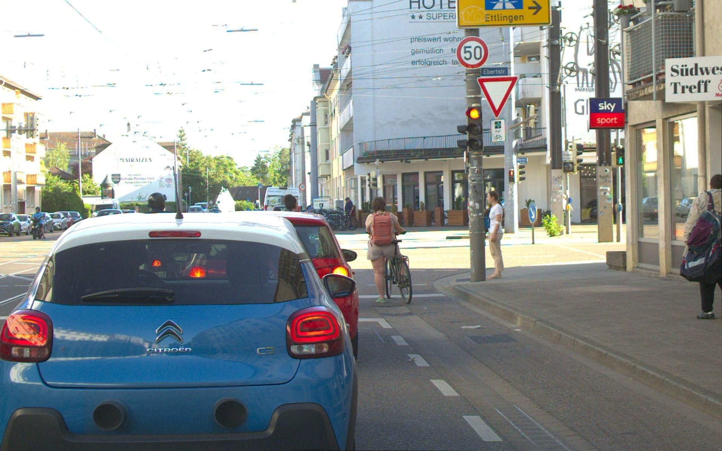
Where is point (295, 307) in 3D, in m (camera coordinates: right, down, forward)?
(-0.29, 0.39, 5.80)

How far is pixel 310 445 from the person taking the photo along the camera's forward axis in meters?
5.57

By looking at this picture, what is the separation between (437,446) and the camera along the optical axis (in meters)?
8.35

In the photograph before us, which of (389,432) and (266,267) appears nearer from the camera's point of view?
(266,267)

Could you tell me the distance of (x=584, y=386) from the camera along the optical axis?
34.9 feet

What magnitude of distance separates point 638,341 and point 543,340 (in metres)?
1.73

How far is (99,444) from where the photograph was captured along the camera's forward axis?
547cm

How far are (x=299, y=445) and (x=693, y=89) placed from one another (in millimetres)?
13405

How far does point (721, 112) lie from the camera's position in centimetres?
1875

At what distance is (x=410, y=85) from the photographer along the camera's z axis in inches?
2910

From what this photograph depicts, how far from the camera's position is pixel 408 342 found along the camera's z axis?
14.6 meters

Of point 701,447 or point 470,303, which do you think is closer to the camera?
point 701,447

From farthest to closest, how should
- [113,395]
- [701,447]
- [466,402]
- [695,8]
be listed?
[695,8] > [466,402] > [701,447] > [113,395]

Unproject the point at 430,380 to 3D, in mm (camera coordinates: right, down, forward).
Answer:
(631, 1398, 11349)

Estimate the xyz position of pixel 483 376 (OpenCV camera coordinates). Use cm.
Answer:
(114, 141, 1177)

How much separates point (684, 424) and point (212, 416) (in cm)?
446

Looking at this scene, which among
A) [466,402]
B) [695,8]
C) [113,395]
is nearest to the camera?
[113,395]

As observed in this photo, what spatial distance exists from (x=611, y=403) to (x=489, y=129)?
214 ft

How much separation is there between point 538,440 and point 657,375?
2.31 m

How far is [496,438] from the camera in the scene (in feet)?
28.3

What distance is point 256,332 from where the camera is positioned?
224 inches

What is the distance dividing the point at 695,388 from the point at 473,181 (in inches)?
2387

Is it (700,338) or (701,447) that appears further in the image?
(700,338)
